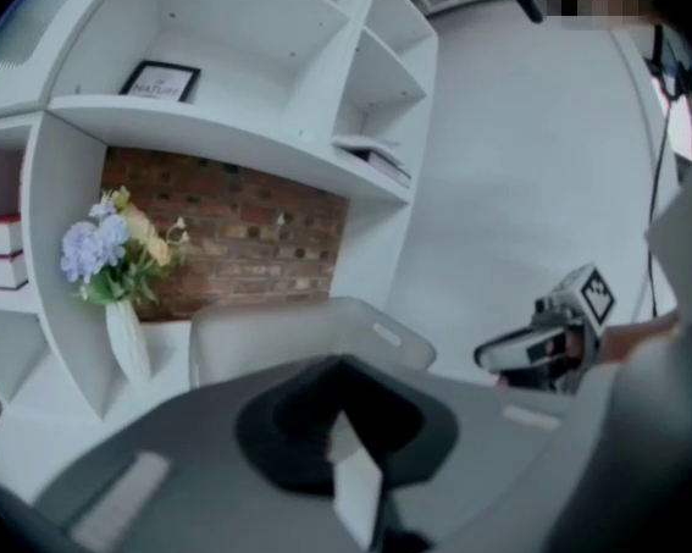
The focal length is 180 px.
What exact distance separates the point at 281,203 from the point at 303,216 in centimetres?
8.9

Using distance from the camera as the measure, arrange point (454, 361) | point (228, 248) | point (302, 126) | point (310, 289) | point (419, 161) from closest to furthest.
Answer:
point (302, 126) < point (419, 161) < point (228, 248) < point (454, 361) < point (310, 289)

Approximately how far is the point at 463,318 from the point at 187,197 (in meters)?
0.87

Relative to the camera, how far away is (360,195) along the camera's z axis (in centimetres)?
52.1

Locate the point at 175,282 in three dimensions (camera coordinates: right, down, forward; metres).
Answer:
(-0.477, 0.023, 0.401)

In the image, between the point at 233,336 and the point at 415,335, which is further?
the point at 415,335

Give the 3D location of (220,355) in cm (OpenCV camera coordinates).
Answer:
(-23.3, 15.2, 29.0)

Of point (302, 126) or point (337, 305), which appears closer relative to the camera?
point (302, 126)

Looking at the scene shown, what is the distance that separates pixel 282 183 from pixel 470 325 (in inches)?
28.84

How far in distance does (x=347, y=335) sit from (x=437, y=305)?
1.086 ft

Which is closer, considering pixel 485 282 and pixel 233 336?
pixel 233 336

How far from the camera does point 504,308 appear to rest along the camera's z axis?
0.44 m

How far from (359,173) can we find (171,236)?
40.7 centimetres

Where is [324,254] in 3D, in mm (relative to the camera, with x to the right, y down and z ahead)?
(-85, -85, 701)

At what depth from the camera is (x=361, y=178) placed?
13.07 inches

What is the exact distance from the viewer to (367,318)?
44.0 cm

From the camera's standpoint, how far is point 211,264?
0.46 m

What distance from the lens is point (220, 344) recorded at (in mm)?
285

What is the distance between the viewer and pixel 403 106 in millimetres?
407

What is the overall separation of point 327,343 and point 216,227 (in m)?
0.44

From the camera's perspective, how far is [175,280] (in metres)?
0.40

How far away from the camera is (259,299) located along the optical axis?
0.59 m

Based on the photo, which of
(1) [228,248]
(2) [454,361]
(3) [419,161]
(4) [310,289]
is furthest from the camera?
(4) [310,289]
